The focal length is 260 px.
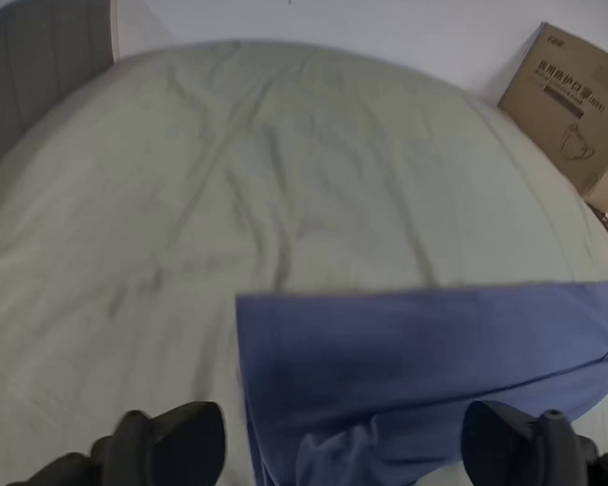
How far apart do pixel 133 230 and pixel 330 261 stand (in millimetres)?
167

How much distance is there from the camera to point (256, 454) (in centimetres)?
11.2

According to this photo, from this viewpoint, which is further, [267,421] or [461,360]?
[461,360]

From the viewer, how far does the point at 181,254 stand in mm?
187

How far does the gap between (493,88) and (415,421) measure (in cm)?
127.8

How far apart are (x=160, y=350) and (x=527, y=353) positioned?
0.285 metres

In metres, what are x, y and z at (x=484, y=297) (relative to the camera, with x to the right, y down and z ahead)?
(0.157, 0.043, 0.190)

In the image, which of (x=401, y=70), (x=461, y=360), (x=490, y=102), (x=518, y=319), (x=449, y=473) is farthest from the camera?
(x=490, y=102)

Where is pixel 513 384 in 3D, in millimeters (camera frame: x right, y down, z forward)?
(161, 105, 137)

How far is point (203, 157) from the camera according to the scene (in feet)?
0.857

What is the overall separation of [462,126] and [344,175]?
403mm

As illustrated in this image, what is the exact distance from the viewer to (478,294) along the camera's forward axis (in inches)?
7.54

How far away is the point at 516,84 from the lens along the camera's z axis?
74.2 centimetres

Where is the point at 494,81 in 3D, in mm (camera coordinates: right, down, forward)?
(750, -735, 791)

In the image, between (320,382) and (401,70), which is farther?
(401,70)

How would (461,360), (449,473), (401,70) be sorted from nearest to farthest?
(449,473), (461,360), (401,70)

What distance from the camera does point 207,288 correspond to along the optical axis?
173 mm

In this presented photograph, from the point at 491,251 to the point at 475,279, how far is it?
5.6cm

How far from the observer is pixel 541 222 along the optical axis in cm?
30.2

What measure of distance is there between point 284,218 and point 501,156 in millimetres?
489

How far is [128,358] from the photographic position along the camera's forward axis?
0.137 m

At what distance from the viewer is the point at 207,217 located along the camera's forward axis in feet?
0.691

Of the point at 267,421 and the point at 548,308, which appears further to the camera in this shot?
the point at 548,308
